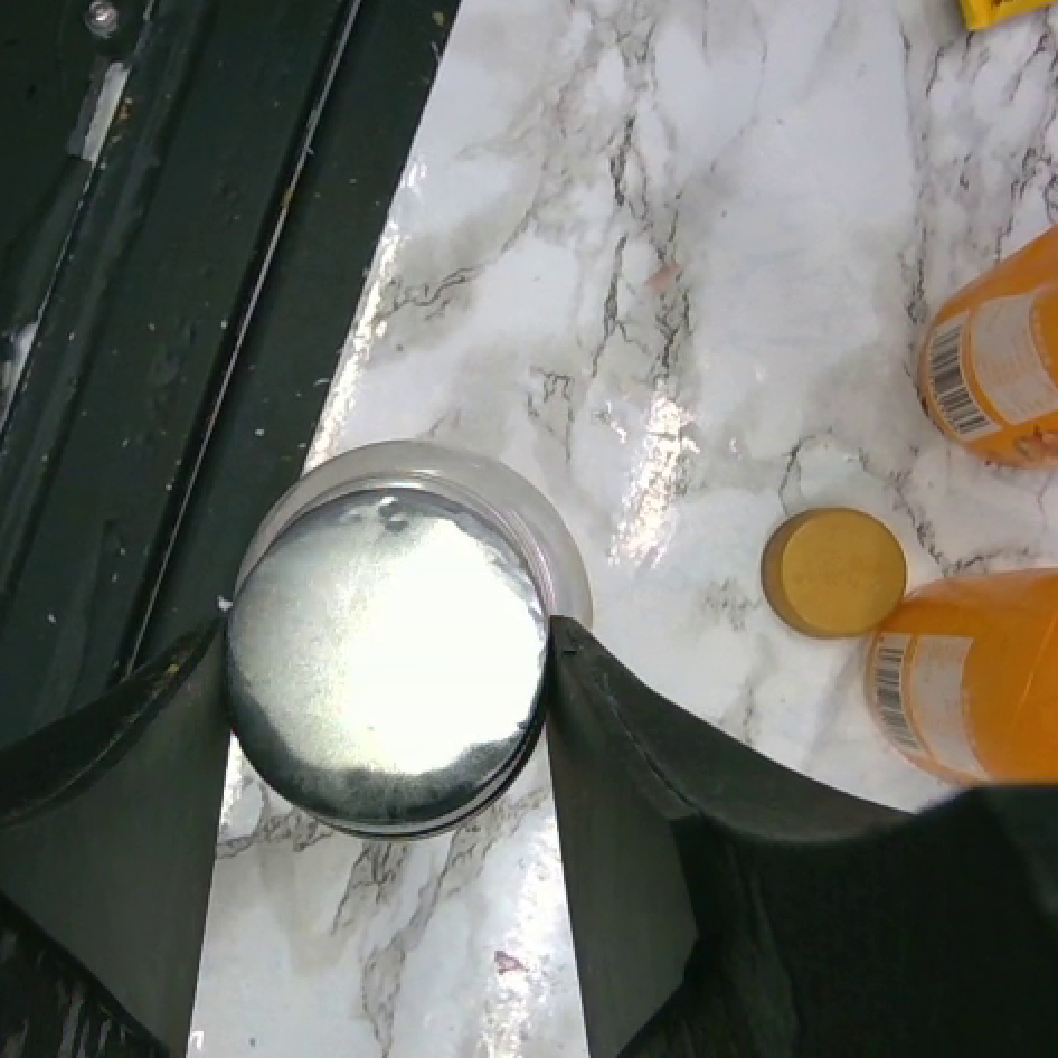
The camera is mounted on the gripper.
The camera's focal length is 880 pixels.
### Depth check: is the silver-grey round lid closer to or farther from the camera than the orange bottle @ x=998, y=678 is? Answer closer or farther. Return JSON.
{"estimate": "closer"}

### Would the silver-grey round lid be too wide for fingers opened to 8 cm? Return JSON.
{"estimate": false}

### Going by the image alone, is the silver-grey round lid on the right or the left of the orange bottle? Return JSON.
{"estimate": "left"}

